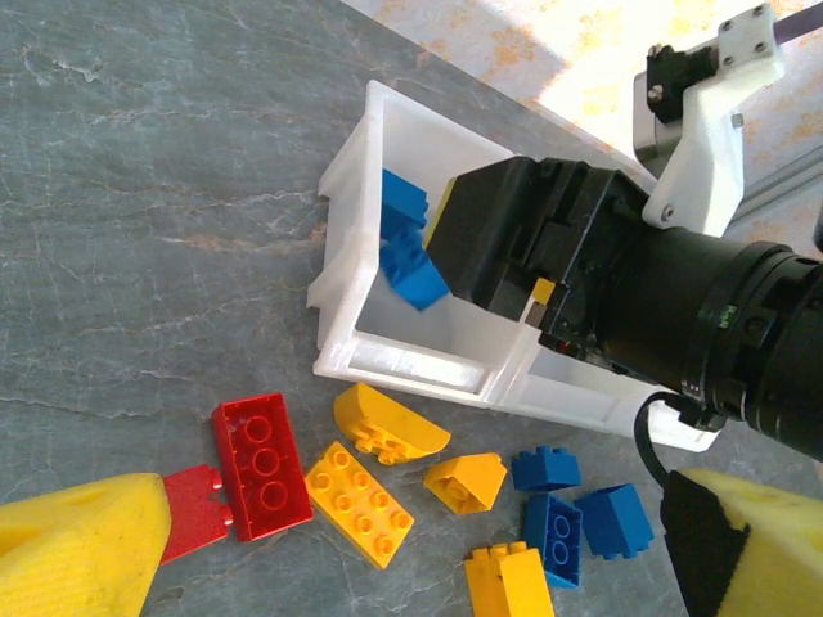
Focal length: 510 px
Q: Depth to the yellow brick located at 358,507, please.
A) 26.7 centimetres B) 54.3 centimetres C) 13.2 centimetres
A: A
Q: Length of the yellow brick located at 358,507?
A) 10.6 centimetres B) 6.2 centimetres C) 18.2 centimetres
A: B
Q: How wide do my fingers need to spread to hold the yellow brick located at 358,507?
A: 3.2 centimetres
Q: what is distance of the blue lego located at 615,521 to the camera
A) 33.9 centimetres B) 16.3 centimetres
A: A
